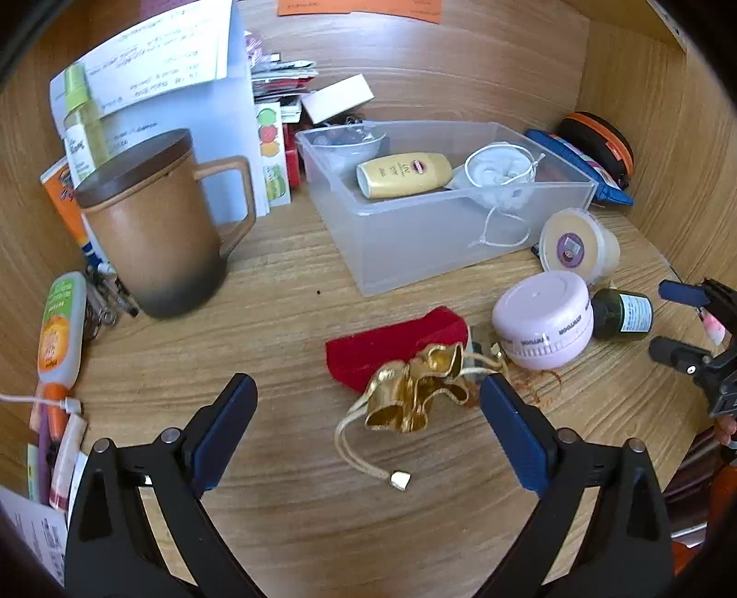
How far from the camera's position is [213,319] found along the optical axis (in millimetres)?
177

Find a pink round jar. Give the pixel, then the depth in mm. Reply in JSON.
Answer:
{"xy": [544, 320], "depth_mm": 126}

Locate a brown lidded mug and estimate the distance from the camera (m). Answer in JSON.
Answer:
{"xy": [157, 226], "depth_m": 0.124}

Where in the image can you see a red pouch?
[392,343]

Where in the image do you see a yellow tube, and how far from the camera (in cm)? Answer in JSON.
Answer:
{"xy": [406, 175], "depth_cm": 26.4}

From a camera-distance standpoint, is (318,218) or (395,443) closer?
(395,443)

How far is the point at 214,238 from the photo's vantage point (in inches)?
7.02

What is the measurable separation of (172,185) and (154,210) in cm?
1.8

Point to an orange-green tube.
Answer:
(60, 331)

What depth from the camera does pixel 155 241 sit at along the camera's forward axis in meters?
0.13

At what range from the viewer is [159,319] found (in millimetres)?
173

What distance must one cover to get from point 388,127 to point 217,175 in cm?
17.7

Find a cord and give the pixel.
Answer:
[354,457]

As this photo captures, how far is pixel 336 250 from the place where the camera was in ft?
0.74

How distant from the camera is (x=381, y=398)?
0.318 ft

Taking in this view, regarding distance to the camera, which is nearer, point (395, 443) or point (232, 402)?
point (232, 402)

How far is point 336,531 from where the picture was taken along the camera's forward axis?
9.8cm

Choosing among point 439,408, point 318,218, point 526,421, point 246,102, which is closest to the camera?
point 526,421

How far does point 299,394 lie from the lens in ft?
0.48

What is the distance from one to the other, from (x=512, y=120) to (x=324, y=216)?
390 millimetres

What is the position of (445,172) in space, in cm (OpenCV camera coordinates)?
(8.3, -13.6, 27.8)

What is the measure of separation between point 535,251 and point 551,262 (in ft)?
0.09

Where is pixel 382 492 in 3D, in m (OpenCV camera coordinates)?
(0.007, 0.093, 0.112)
